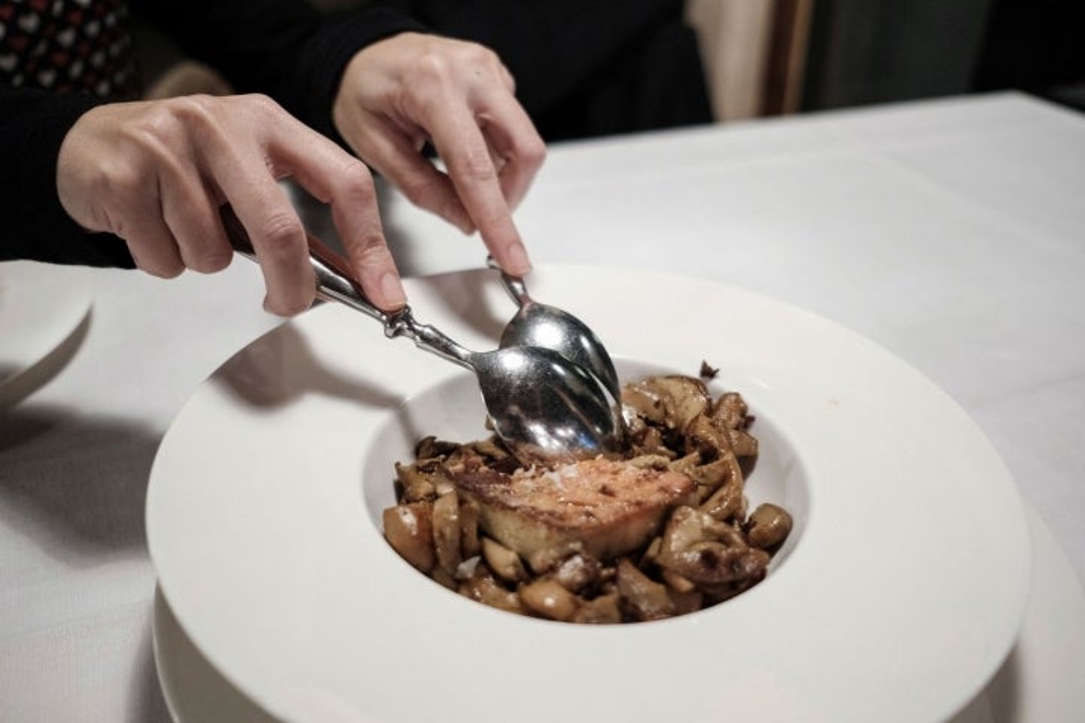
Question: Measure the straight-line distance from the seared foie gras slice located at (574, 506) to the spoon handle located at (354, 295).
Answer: Roughly 10.4cm

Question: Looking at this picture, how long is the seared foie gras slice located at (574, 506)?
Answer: Roughly 6.5cm

